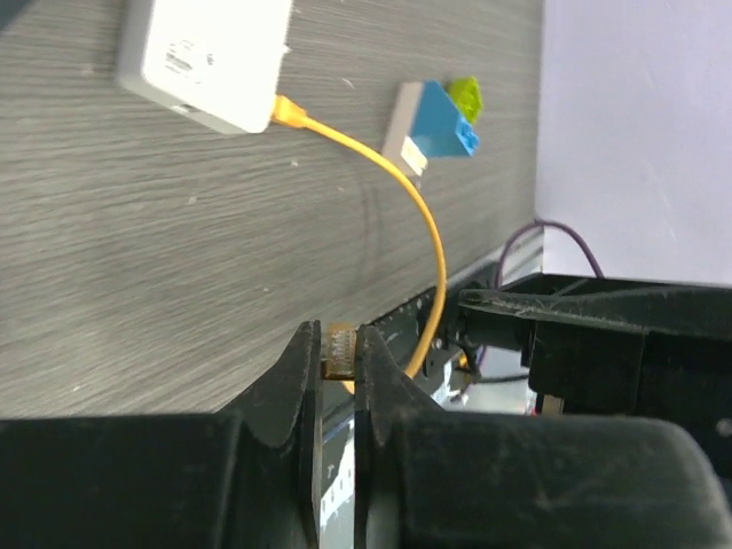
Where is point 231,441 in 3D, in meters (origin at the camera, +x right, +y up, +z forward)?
(-0.009, -0.011, 0.032)

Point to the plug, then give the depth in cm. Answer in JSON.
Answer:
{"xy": [339, 352], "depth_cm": 11.8}

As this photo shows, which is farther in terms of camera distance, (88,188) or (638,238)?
(638,238)

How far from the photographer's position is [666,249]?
679 millimetres

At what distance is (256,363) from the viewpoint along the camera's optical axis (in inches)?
11.39

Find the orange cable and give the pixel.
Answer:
(440, 260)

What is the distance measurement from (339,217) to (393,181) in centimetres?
7.6

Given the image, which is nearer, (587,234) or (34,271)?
(34,271)

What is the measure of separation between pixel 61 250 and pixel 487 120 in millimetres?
463

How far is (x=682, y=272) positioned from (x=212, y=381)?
2.147 ft

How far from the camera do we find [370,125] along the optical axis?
14.14 inches

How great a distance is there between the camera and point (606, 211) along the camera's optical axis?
703 mm

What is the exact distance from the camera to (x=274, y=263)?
0.958ft

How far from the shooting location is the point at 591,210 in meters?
0.713

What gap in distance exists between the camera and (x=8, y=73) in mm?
168

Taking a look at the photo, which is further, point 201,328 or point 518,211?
point 518,211

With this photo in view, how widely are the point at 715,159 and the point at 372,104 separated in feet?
1.654

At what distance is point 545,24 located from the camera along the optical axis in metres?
0.678

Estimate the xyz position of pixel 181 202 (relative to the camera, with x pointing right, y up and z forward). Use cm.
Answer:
(-8.9, 3.5, 23.4)
